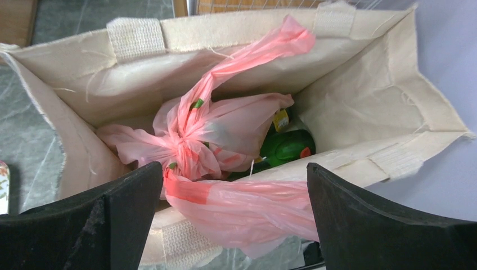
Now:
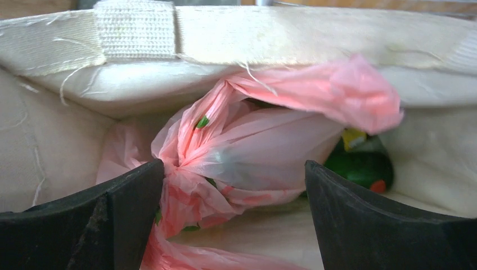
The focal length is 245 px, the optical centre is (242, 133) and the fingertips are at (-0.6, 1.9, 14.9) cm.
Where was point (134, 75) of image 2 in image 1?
[136, 70]
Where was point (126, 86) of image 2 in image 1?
[130, 80]
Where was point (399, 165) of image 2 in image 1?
[315, 131]
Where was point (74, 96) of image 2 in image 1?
[92, 94]
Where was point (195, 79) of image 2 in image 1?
[178, 65]
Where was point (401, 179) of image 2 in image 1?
[319, 142]
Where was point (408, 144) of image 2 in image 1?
[317, 113]
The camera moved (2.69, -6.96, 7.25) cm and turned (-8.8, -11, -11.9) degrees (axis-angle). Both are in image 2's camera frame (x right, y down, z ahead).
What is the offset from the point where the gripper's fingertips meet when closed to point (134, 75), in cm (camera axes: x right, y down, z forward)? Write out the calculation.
Match in image 1: (136, 70)
Lens distortion: small
Corrected for the turn = (136, 70) rotated by (8.8, 11, 11.9) degrees = (202, 17)
Disparity in x = 202 - 134 = 68 px
Pixels from centre = 202 - 242 = -40 px
Depth = (focal length * move right - pixels from centre * move ahead) / disparity = (245 * 2.69 - (-40) * 7.25) / 68 = (659.05 - (-290)) / 68 = 949.05 / 68 = 14.0 cm
Right of the camera = (x - centre x) * depth / focal length = (134 - 242) * 14.0 / 245 = -6.2 cm
Down from the camera = (y - centre y) * depth / focal length = (75 - 133) * 14.0 / 245 = -3.3 cm
Offset = (right, down, depth) - fingertips = (-6.2, -3.3, 14.0) - (-0.6, 1.9, 14.9) = (-5.6, -5.2, -0.9) cm
Between the fingers? no
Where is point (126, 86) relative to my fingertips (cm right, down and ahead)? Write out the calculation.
Match in image 1: (130, 80)
Lens distortion: small
Corrected for the turn = (130, 80) rotated by (8.8, 11, 11.9) degrees = (195, 26)
Disparity in x = 195 - 126 = 69 px
Pixels from centre = 195 - 242 = -47 px
Depth = (focal length * move right - pixels from centre * move ahead) / disparity = (245 * 2.69 - (-47) * 7.25) / 69 = (659.05 - (-340.75)) / 69 = 999.8 / 69 = 14.5 cm
Right of the camera = (x - centre x) * depth / focal length = (126 - 242) * 14.5 / 245 = -6.9 cm
Down from the camera = (y - centre y) * depth / focal length = (86 - 133) * 14.5 / 245 = -2.8 cm
Offset = (right, down, depth) - fingertips = (-6.9, -2.8, 14.5) - (-0.6, 1.9, 14.9) = (-6.3, -4.7, -0.4) cm
Between the fingers? no
